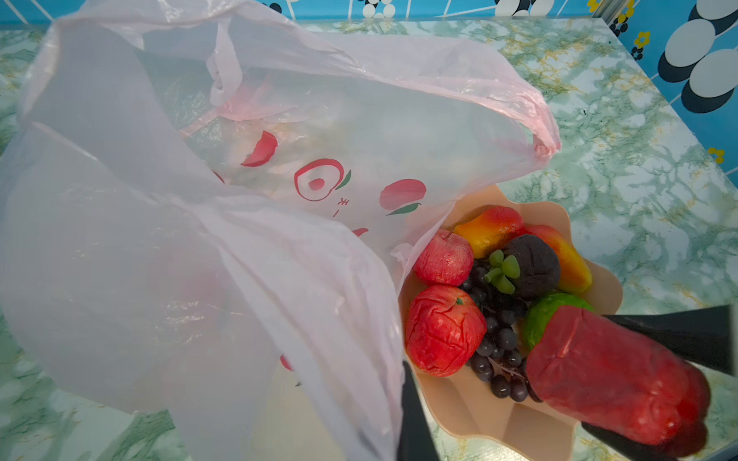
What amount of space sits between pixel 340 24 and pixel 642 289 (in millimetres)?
615

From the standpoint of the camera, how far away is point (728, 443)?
0.966 ft

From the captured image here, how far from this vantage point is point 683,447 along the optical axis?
12.2 centimetres

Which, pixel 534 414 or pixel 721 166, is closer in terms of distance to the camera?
pixel 534 414

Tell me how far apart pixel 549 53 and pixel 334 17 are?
1.411ft

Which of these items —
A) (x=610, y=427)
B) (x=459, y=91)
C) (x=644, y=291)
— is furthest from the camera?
(x=644, y=291)

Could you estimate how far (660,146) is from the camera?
1.485 feet

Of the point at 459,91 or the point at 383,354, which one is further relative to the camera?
the point at 459,91

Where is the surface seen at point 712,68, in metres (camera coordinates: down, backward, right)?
(-0.287, -0.464, 0.652)

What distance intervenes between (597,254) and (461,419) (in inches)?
11.54

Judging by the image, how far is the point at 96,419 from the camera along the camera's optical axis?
0.278 m

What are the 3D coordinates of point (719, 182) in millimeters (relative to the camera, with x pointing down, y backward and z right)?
(-76, -434, 608)

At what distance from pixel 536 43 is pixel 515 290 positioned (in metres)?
0.528

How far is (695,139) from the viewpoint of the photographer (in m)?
0.467

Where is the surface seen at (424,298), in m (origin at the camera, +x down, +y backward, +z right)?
(0.054, -0.247, 0.050)

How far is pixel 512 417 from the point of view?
26.3 cm

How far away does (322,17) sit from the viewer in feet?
1.725

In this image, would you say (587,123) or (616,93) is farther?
(616,93)

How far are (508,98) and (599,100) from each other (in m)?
0.554

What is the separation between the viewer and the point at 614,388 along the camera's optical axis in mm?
136

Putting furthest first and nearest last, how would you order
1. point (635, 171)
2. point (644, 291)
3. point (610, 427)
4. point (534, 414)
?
point (635, 171)
point (644, 291)
point (534, 414)
point (610, 427)

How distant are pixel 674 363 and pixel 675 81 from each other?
0.722 metres

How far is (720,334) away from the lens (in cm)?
12.0
